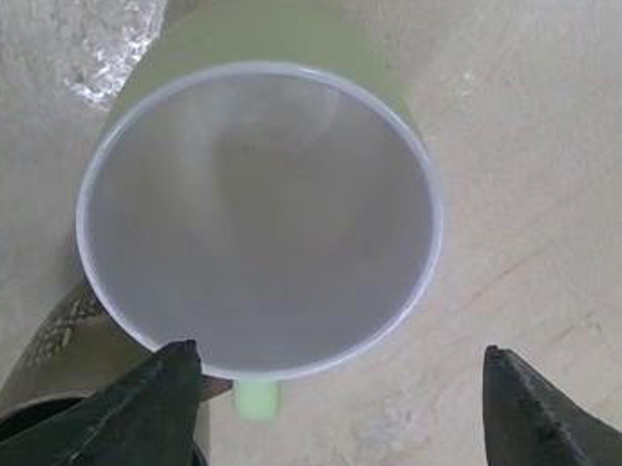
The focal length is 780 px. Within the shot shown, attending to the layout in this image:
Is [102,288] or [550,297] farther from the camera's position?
[550,297]

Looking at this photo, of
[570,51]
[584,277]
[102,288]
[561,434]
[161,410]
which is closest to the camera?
[561,434]

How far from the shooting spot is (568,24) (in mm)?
256

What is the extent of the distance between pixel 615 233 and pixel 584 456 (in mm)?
231

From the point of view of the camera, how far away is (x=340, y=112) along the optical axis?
0.849ft

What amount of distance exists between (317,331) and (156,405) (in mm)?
83

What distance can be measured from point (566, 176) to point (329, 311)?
0.428 ft

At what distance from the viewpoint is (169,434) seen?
0.413ft

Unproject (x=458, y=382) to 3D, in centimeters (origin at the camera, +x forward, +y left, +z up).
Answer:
(33.4, -6.5, -6.5)

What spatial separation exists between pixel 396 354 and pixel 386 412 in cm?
3.3

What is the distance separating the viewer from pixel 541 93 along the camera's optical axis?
0.880ft

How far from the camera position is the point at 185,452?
0.137 meters

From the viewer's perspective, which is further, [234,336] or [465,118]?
[465,118]

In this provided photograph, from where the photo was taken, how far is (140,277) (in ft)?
0.625

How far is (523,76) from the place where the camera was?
265 mm

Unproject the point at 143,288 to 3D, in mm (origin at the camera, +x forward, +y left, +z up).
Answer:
(190, 39, -13)

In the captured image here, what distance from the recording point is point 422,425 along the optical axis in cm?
34.6

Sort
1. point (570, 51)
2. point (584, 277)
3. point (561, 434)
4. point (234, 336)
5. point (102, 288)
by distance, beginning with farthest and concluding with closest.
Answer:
point (584, 277), point (570, 51), point (234, 336), point (102, 288), point (561, 434)

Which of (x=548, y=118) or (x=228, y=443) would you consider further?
(x=228, y=443)

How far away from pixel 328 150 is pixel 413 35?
4.8 cm

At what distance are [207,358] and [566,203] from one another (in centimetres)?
16.4

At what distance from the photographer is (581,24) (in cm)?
25.6

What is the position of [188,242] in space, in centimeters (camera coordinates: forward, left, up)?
(21.5, 3.3, -0.3)
